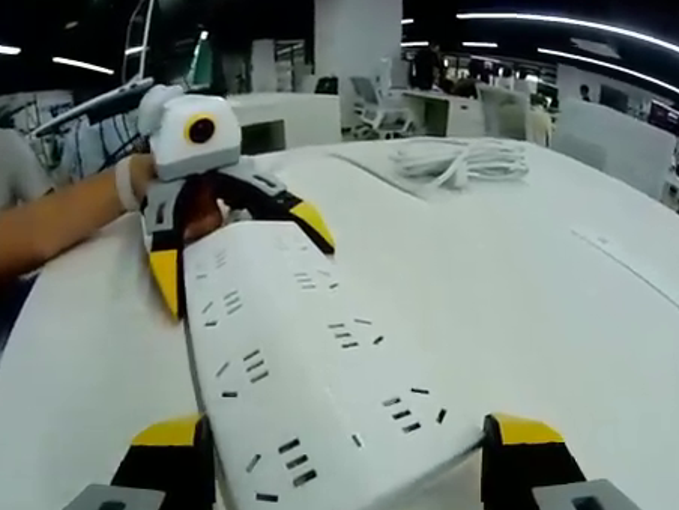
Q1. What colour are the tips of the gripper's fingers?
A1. The tips of the gripper's fingers are yellow.

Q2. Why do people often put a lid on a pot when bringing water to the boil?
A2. A lid keeps the heat in, so the water boils sooner.

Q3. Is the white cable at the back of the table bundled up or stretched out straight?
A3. Bundled up

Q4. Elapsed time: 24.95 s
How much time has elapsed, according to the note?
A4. 24.95 s

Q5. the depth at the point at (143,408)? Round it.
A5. 13 cm

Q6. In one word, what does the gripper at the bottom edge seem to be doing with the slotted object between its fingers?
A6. Holding

